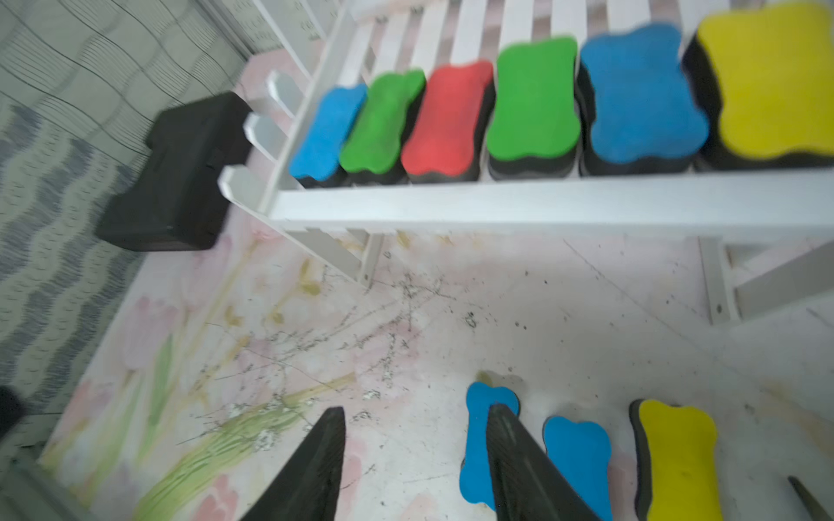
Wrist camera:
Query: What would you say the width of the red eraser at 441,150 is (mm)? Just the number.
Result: 37
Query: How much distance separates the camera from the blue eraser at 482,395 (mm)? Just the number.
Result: 220
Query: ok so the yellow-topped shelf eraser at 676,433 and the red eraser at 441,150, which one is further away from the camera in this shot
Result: yellow-topped shelf eraser
